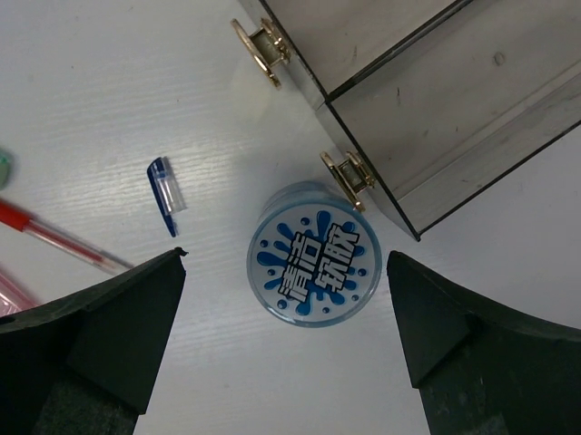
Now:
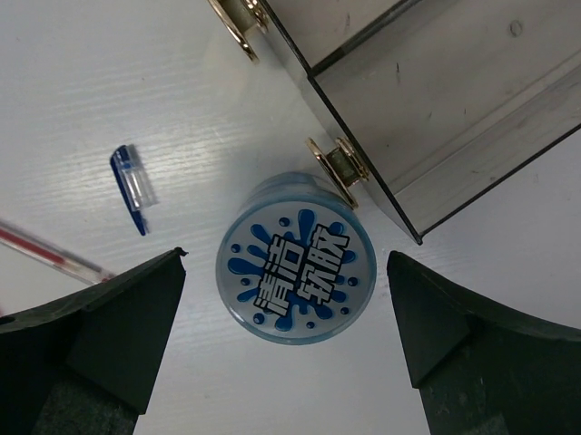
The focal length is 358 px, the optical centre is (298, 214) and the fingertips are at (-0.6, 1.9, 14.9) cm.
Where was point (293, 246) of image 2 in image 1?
[312, 241]
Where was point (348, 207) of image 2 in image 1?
[357, 209]
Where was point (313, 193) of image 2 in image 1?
[329, 197]
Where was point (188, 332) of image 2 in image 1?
[210, 325]
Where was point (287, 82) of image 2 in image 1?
[303, 104]
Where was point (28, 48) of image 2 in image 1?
[79, 74]
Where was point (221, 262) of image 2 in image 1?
[252, 255]
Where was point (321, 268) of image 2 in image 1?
[336, 261]
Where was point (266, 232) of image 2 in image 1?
[290, 230]
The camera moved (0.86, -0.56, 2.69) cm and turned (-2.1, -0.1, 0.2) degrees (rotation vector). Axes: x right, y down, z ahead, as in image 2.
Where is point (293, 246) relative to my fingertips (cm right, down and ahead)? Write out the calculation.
Match in image 1: (312, 241)
Lens distortion: small
With the camera's turn undone = (312, 241) rotated by (2.1, 0.1, -0.2) degrees = (313, 228)
Parallax in x = 313 - 293 = 20 px
Pixels from centre = 313 - 298 = 15 px
Depth = (focal length × move right - pixels from centre × move ahead) / parallax = (358 × 0.86 - 15 × 2.69) / 20 = (307.88 - 40.35) / 20 = 267.53 / 20 = 13.4 cm
Right of the camera = (x - centre x) × depth / focal length = (293 - 298) × 13.4 / 358 = -0.2 cm
Down from the camera = (y - centre y) × depth / focal length = (246 - 214) × 13.4 / 358 = 1.2 cm
Offset = (right, down, depth) - fingertips = (-0.2, 1.2, 13.4) - (-0.6, 1.9, 14.9) = (0.4, -0.7, -1.5) cm
Is that point where the fingertips would close? maybe
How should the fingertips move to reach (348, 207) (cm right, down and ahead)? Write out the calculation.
Match in image 1: (357, 209)
Lens distortion: small
With the camera's turn undone = (357, 209) rotated by (2.1, 0.1, -0.2) degrees = (358, 196)
Parallax in y = 196 - 207 = -11 px
Pixels from centre = 196 - 214 = -18 px
Depth = (focal length × move down - pixels from centre × move ahead) / parallax = (358 × (-0.56) - (-18) × 2.69) / (-11) = (-200.48 - (-48.42)) / (-11) = -152.06 / (-11) = 13.8 cm
Right of the camera = (x - centre x) × depth / focal length = (348 - 298) × 13.8 / 358 = 1.9 cm
Down from the camera = (y - centre y) × depth / focal length = (207 - 214) × 13.8 / 358 = -0.3 cm
Offset = (right, down, depth) - fingertips = (1.9, -0.3, 13.8) - (-0.6, 1.9, 14.9) = (2.5, -2.2, -1.1) cm
Is that point where the fingertips would close? no
